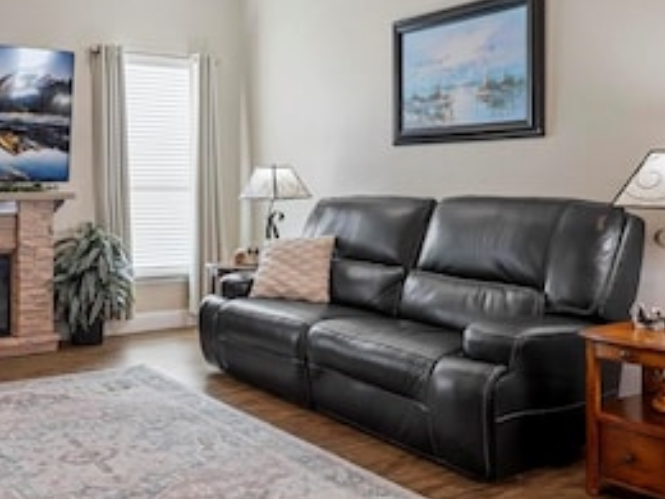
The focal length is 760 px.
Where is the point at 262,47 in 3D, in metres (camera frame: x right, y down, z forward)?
(-0.63, -1.77, 6.49)

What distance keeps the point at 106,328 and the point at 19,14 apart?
2.58 metres

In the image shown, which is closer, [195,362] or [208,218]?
[195,362]

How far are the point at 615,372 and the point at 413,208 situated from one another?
1458 mm

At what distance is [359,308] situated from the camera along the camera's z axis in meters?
4.64

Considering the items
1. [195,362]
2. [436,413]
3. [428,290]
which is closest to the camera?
[436,413]

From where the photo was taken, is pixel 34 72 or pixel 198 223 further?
pixel 198 223

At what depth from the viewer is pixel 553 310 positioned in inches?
152

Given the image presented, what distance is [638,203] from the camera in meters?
3.28

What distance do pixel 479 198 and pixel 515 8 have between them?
43.2 inches

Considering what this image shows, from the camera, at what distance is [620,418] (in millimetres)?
3281

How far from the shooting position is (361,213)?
16.3 feet

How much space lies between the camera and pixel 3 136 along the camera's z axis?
531 centimetres

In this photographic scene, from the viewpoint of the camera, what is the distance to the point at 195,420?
3922mm

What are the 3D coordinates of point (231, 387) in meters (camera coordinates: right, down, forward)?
(-0.63, 0.82, 4.62)

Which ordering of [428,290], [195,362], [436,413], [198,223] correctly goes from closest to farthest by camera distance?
[436,413] < [428,290] < [195,362] < [198,223]

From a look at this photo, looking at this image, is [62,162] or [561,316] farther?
[62,162]

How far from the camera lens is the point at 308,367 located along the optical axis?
4.13 meters

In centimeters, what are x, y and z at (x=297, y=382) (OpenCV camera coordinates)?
(-21, 70, 421)

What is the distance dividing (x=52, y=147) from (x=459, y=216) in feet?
10.2

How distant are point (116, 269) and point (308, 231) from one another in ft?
5.00

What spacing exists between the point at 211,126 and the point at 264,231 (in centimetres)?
102

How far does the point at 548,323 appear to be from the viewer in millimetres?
3594
